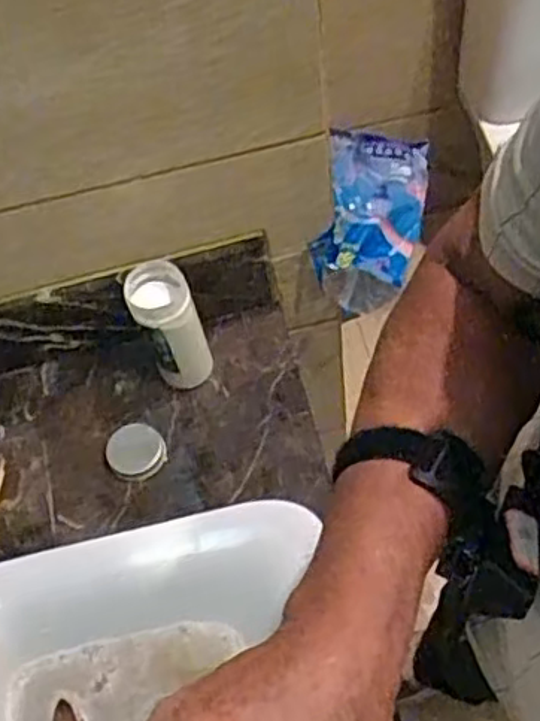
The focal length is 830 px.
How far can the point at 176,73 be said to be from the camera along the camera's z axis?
680mm

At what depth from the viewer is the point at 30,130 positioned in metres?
0.696

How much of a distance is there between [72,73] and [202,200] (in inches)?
6.92

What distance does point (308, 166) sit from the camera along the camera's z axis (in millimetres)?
797

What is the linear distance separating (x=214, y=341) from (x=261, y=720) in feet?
2.113

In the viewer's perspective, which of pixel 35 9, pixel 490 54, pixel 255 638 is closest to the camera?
pixel 35 9

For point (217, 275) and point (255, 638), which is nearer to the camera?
point (255, 638)

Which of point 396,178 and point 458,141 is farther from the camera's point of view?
point 458,141

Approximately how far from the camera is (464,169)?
1.593 metres

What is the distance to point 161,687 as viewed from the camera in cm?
68.2

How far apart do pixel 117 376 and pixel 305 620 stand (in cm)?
60.4

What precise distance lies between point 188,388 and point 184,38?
357 mm

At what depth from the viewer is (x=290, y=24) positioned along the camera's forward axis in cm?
66.9

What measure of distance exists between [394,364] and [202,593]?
1.183ft

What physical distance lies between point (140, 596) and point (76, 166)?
0.370 m

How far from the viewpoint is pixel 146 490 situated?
2.740 feet

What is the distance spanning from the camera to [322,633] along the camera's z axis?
12.78 inches

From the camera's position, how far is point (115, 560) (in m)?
0.709

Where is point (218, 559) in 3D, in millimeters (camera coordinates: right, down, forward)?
(-44, 170, 705)

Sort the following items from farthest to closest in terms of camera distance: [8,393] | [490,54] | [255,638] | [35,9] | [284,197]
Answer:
[490,54] > [8,393] > [284,197] > [255,638] > [35,9]

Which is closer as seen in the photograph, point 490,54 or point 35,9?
point 35,9

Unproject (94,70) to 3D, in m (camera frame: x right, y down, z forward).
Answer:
(-0.134, -0.220, 0.664)

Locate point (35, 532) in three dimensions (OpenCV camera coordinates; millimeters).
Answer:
(-232, 170, 825)
